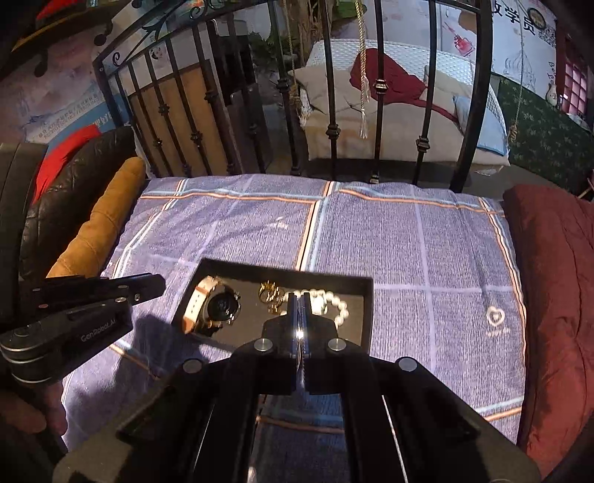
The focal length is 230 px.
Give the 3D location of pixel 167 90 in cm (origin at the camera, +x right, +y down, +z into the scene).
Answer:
(-42.1, -48.9, 54.4)

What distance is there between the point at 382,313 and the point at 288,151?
1417 millimetres

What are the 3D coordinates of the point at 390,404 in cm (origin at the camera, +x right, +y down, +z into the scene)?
(3.4, 5.9, 6.1)

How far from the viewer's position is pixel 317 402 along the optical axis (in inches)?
7.05

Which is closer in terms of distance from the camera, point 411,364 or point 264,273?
point 411,364

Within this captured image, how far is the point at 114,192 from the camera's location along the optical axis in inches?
14.41

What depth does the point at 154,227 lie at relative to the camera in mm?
365

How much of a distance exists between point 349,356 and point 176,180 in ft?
1.711

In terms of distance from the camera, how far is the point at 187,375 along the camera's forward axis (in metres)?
0.062

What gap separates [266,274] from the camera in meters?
0.254

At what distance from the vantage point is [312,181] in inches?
16.60

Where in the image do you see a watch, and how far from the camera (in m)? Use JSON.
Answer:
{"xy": [219, 306], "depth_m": 0.252}

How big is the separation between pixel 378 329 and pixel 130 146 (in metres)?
0.662

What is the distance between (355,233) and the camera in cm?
31.3

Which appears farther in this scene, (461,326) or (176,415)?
(461,326)

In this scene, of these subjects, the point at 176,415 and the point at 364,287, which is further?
the point at 364,287

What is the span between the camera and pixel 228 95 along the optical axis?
2.894 feet

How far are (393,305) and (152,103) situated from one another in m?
0.916
